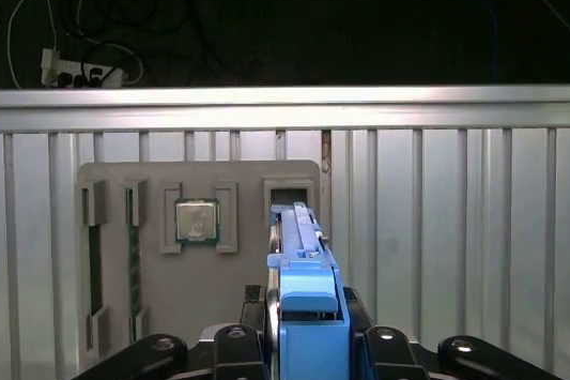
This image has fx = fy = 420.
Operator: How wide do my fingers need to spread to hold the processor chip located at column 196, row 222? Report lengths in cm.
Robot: 3.7
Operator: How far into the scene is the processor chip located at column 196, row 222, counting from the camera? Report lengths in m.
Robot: 0.350
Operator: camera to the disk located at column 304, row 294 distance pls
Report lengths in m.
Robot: 0.128
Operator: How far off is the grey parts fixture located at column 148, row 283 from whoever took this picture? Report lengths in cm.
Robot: 36.4
